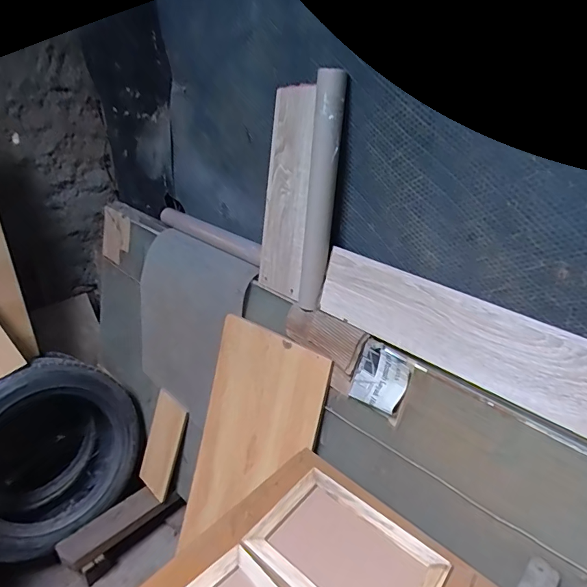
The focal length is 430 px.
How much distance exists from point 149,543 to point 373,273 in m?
1.33

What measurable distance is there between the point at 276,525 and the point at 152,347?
910 millimetres

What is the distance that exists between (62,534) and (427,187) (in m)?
1.50

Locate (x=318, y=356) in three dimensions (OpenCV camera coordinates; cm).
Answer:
(5.9, 14.9, 103.1)

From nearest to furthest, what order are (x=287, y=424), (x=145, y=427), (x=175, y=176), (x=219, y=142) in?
(x=287, y=424) → (x=219, y=142) → (x=175, y=176) → (x=145, y=427)

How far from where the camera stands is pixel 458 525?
844 mm

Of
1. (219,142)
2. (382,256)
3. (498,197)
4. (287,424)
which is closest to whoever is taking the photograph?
(498,197)

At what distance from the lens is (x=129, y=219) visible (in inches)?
60.14

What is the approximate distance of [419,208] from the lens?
0.84 metres

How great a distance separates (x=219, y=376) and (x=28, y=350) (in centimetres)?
89.6

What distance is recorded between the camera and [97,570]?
1460mm

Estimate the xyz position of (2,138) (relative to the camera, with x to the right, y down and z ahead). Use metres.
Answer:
(-1.020, -0.542, 1.520)

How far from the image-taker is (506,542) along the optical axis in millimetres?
781

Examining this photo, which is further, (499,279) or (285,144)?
(285,144)

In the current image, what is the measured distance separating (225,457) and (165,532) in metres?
0.63

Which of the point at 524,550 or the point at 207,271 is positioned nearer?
the point at 524,550

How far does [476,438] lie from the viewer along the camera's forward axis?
813mm

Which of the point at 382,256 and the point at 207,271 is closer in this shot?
the point at 382,256

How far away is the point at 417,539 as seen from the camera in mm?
780

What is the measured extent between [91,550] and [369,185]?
1.40 meters

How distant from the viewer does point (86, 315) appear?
1933mm

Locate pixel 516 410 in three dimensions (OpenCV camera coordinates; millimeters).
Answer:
(390, 205, 759)

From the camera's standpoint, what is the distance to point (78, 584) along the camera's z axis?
1.43 m
